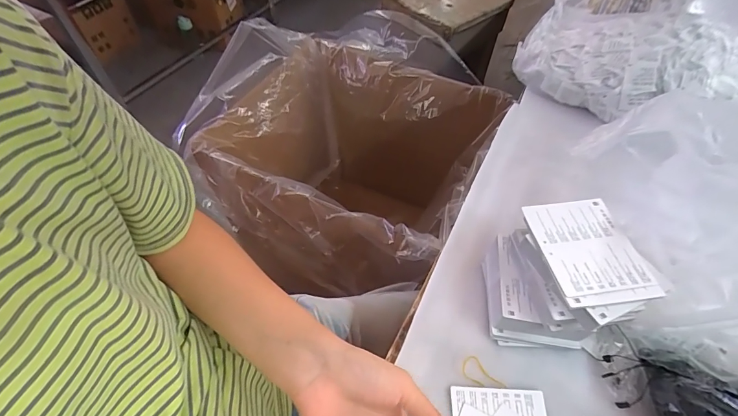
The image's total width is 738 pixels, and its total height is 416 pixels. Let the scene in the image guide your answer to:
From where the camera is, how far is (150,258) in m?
0.312

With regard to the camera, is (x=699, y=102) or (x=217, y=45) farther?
(x=217, y=45)

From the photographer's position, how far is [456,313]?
16.31 inches

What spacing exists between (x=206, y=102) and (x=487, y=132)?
0.688m

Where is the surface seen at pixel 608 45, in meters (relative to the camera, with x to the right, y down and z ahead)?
(0.394, -0.267, 0.603)

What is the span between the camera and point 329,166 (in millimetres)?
1081

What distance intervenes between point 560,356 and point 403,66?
0.786m

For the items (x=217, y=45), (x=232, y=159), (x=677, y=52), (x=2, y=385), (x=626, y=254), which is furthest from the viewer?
(x=217, y=45)

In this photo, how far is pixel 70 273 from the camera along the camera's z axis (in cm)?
18.2

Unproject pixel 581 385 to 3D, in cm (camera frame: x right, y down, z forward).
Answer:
(21.3, 17.8, 36.8)

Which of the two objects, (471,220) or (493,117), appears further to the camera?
(493,117)

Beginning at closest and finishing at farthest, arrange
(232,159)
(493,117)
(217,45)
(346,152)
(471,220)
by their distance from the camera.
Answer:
(471,220)
(232,159)
(493,117)
(346,152)
(217,45)

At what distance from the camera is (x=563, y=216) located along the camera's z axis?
37.2cm

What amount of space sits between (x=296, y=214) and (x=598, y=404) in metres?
0.557

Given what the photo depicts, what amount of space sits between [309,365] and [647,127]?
41.6 centimetres

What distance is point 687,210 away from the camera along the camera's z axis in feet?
1.229

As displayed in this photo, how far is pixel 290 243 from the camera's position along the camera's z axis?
86.2 centimetres

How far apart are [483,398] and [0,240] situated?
37.3 centimetres

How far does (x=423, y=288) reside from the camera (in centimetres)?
43.1

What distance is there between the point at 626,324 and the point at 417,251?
1.088ft

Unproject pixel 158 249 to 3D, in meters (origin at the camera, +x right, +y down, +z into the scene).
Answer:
(-0.176, 0.035, 0.309)

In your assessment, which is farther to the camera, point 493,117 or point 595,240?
point 493,117

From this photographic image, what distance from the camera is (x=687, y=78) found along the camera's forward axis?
1.748 ft
